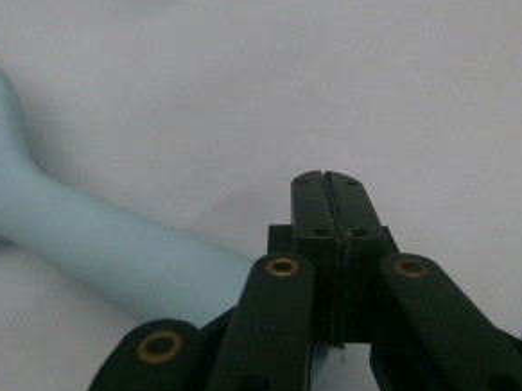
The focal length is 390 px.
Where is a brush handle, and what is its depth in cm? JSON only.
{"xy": [165, 275], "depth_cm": 9.1}
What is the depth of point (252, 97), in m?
0.148
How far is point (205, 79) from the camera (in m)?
0.152
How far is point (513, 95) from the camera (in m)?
0.151
